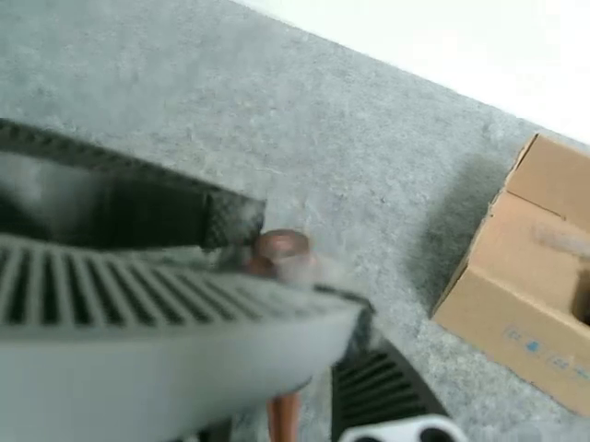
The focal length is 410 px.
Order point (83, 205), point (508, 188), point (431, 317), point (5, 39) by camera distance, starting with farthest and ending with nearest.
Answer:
1. point (5, 39)
2. point (508, 188)
3. point (431, 317)
4. point (83, 205)

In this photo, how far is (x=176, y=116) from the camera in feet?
1.081

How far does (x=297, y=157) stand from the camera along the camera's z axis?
318 mm

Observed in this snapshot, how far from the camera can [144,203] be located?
0.097 meters

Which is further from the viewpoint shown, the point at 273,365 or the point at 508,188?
the point at 508,188

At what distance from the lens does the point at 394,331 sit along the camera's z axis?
0.739ft

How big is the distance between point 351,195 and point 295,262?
207 mm

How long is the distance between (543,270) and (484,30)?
0.783ft

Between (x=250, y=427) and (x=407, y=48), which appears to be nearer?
(x=250, y=427)

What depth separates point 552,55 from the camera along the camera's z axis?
0.371 metres

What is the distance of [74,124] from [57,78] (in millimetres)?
70

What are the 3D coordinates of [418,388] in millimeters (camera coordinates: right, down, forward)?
(23, 34, 86)

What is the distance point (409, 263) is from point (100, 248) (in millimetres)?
202

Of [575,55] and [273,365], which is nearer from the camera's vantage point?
[273,365]

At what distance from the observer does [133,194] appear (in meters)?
0.095

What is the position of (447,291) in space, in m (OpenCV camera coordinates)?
(0.073, 0.036, 0.217)

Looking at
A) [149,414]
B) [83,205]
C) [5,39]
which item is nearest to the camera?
[149,414]

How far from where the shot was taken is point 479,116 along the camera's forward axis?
0.406 metres

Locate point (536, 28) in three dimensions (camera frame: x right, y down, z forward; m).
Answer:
(0.202, -0.170, 0.365)

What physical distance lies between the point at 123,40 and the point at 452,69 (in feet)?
1.065

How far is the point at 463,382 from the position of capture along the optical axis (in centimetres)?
21.1

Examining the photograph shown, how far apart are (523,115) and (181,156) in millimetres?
330

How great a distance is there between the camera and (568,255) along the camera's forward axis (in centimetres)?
28.6
